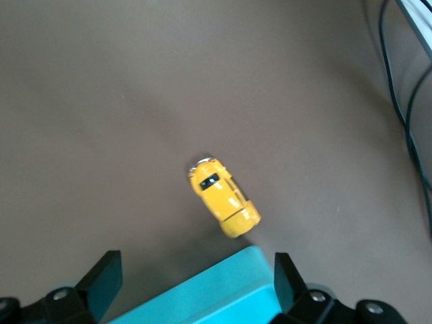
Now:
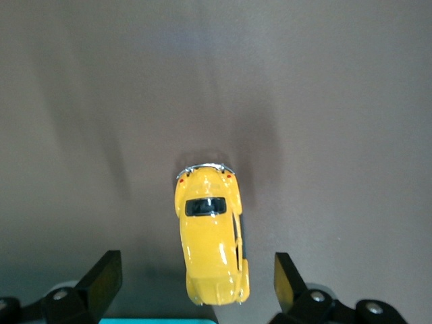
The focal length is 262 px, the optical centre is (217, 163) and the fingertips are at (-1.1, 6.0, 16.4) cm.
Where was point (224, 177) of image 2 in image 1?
[211, 163]
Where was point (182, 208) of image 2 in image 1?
[199, 190]
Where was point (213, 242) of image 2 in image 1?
[222, 196]
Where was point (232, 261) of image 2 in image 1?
[239, 203]
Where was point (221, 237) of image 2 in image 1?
[225, 192]
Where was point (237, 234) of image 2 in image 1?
[233, 187]
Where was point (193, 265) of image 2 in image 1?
[220, 216]
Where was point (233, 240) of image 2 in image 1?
[232, 191]
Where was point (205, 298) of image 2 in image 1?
[235, 230]
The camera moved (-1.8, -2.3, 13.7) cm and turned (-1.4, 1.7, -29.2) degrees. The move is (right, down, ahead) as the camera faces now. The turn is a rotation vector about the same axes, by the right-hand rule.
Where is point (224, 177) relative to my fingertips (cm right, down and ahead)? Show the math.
Match in image 1: (211, 163)
Lens distortion: small
Corrected for the turn = (211, 163) rotated by (1.4, -1.7, 29.2) degrees = (206, 152)
Disparity in y = 152 - 177 = -25 px
Pixels from centre = 152 - 163 = -11 px
Depth = (focal length × move down - pixels from centre × move ahead) / disparity = (262 × (-2.3) - (-11) × 13.7) / (-25) = (-602.6 - (-150.7)) / (-25) = -451.9 / (-25) = 18.1 cm
Right of the camera = (x - centre x) × depth / focal length = (224 - 217) × 18.1 / 262 = 0.5 cm
Down from the camera = (y - centre y) × depth / focal length = (177 - 163) × 18.1 / 262 = 1.0 cm
Offset = (right, down, depth) - fingertips = (0.5, 1.0, 18.1) - (-1.1, 6.0, 16.4) = (1.6, -5.0, 1.7) cm
If I closed now, would that point be between the fingertips? no
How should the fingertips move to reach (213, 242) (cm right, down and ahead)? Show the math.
Match in image 1: (222, 196)
Lens distortion: small
Corrected for the turn = (222, 196) rotated by (1.4, -1.7, 29.2) degrees = (199, 186)
Disparity in y = 186 - 242 = -56 px
Pixels from centre = 186 - 163 = 23 px
Depth = (focal length × move down - pixels from centre × move ahead) / disparity = (262 × (-2.3) - 23 × 13.7) / (-56) = (-602.6 - 315.1) / (-56) = -917.7 / (-56) = 16.4 cm
Right of the camera = (x - centre x) × depth / focal length = (213 - 217) × 16.4 / 262 = -0.3 cm
Down from the camera = (y - centre y) × depth / focal length = (242 - 163) × 16.4 / 262 = 4.9 cm
Offset = (right, down, depth) - fingertips = (-0.3, 4.9, 16.4) - (-1.1, 6.0, 16.4) = (0.8, -1.1, 0.0) cm
If I closed now, would that point be between the fingertips? yes
